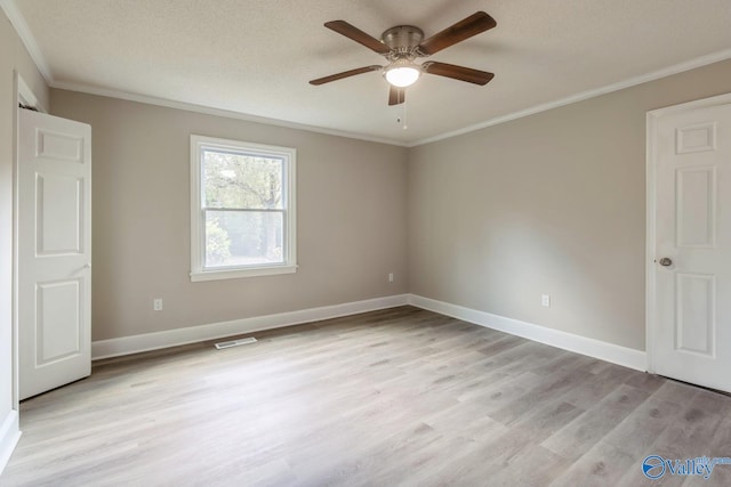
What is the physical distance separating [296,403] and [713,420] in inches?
109

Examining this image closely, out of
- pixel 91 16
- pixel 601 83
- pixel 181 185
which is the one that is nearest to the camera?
pixel 91 16

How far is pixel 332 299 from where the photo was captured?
15.9 ft

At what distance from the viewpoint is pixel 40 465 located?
188 cm

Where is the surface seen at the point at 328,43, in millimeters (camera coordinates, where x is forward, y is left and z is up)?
(2467, 259, 1393)

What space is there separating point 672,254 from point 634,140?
1.02 meters

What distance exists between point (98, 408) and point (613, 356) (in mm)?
4225

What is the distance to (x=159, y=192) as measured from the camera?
11.9 feet

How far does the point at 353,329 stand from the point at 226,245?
1.79 meters

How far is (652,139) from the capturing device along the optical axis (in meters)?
2.97

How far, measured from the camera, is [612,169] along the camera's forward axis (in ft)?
10.6

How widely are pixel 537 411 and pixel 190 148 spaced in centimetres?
397

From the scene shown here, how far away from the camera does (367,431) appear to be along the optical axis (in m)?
2.21

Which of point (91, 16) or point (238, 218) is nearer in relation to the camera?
point (91, 16)

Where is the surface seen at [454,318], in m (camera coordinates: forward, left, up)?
(4.74, -1.19, -1.01)

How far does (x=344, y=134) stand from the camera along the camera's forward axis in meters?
4.83

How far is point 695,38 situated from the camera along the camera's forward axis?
2.38 m

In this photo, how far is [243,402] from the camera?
8.45 ft

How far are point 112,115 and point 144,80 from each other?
60cm

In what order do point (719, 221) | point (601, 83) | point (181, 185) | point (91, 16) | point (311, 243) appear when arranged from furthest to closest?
1. point (311, 243)
2. point (181, 185)
3. point (601, 83)
4. point (719, 221)
5. point (91, 16)

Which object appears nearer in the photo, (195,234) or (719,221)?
(719,221)

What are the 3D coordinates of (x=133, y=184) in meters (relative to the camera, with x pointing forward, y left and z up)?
(3.50, 2.30, 0.59)

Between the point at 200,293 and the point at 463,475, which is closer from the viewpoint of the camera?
the point at 463,475
